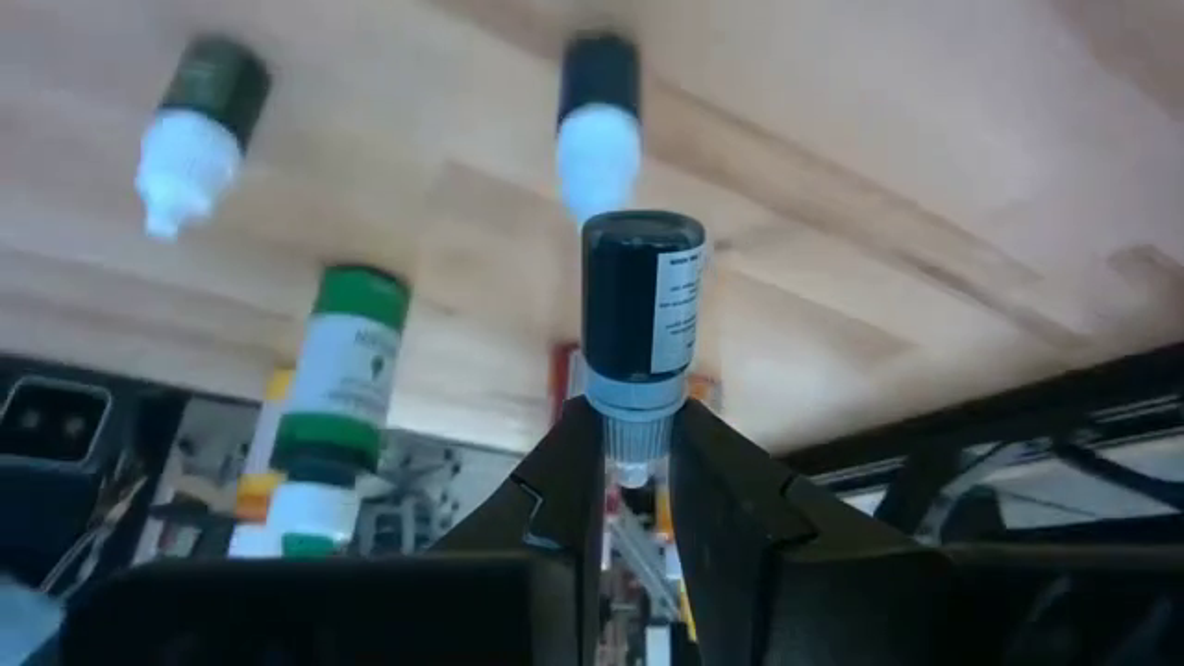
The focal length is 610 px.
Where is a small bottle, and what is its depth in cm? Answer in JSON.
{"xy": [195, 139], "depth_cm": 13.0}
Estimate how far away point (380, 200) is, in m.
0.19
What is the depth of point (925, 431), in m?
0.34
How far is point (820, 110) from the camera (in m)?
0.15
